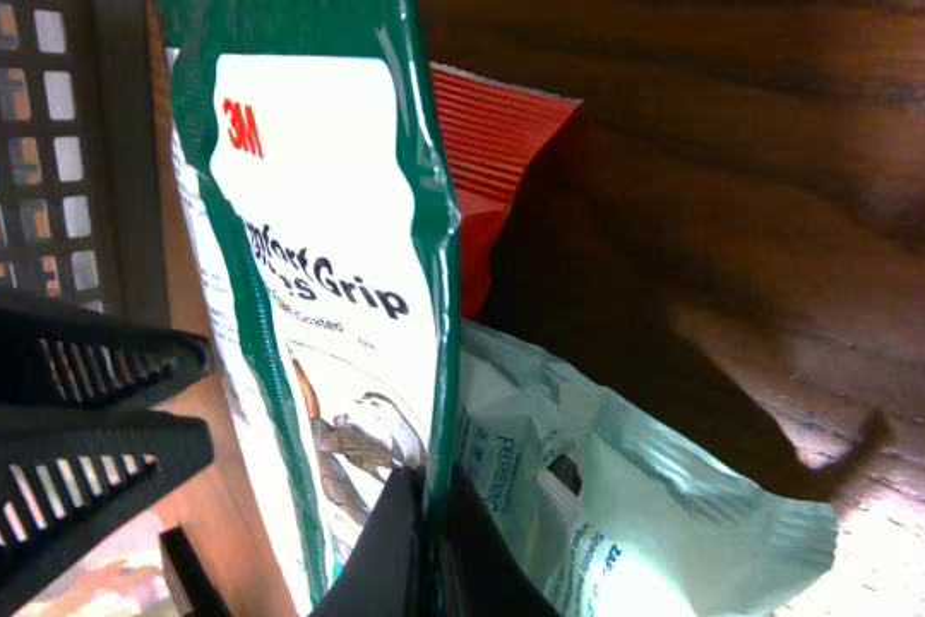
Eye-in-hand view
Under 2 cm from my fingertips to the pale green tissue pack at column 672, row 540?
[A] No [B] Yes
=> [A]
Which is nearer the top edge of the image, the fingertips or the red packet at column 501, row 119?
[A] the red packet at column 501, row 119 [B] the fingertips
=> [A]
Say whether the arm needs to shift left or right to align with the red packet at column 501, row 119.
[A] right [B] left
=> [A]
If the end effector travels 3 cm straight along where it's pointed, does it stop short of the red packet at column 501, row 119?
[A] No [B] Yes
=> [B]
